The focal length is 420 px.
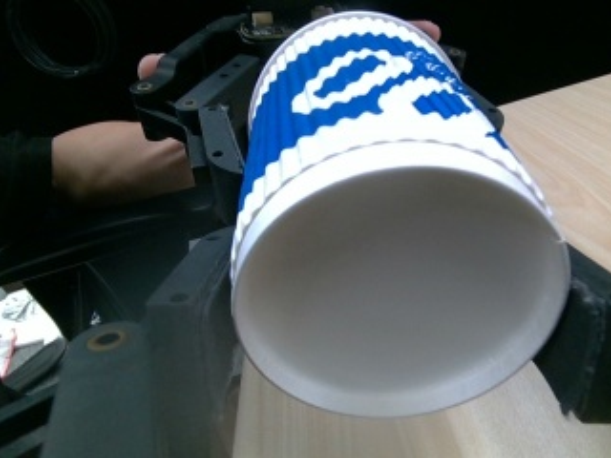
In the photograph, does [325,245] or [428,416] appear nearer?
[325,245]

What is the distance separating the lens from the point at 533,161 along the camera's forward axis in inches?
13.80

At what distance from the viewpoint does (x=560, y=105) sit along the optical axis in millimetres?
424

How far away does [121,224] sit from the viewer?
37.9cm

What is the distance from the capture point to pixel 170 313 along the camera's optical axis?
0.210ft

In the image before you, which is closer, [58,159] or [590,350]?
[590,350]

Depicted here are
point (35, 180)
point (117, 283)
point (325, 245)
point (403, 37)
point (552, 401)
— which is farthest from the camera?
point (117, 283)

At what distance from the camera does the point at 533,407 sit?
17.7 cm

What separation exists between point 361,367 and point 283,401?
16.4cm

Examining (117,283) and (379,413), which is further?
(117,283)

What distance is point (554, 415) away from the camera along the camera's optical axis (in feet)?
0.56

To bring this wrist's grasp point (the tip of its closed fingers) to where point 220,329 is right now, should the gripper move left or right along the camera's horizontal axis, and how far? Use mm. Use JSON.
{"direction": "left", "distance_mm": 32}

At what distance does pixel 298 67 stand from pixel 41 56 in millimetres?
1348

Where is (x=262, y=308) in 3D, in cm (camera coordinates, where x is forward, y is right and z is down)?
(7.0, -0.7, 1.3)

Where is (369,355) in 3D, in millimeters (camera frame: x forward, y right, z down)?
(75, 12, 23)

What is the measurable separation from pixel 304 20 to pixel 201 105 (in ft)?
0.26

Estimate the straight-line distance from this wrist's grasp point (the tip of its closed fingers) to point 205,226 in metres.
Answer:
0.31

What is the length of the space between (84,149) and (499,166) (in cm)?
39.1

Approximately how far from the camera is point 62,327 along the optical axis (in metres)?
1.14

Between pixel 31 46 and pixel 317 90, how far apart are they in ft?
4.49

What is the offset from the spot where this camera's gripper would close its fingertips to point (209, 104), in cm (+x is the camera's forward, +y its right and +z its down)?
(3.5, -5.1, -5.2)

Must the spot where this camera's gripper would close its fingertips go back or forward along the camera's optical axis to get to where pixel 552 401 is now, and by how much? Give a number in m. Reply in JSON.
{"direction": "forward", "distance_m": 0.065}

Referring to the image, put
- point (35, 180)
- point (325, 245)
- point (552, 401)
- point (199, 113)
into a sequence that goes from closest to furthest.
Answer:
point (325, 245), point (199, 113), point (552, 401), point (35, 180)

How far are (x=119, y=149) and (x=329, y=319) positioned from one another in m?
0.35

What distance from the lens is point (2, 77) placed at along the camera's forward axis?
1197 millimetres

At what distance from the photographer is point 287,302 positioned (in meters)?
0.07

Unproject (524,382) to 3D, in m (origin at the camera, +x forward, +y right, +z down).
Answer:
(0.188, 0.104, 0.073)
